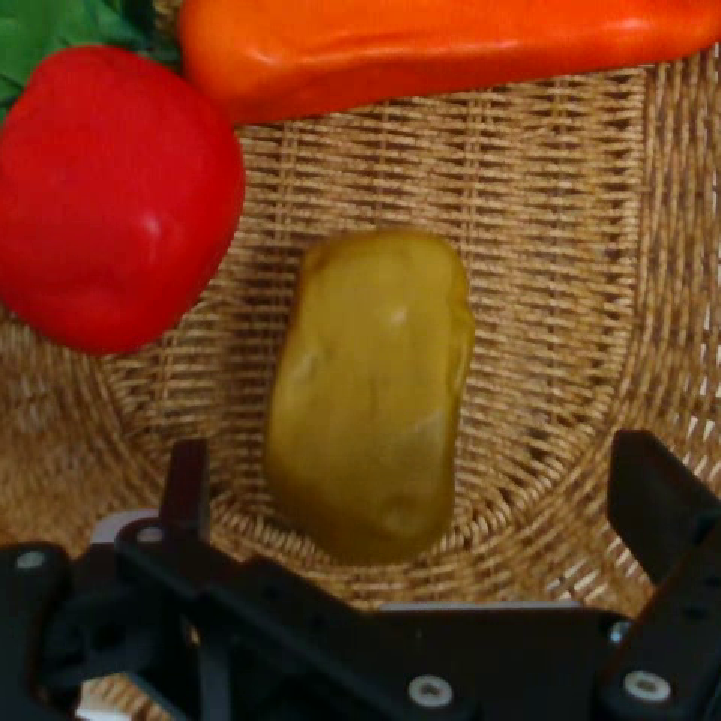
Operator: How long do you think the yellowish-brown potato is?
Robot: Around 92 millimeters.
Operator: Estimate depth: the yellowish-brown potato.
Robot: Around 234 millimeters.
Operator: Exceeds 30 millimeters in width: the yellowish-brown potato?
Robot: Yep.
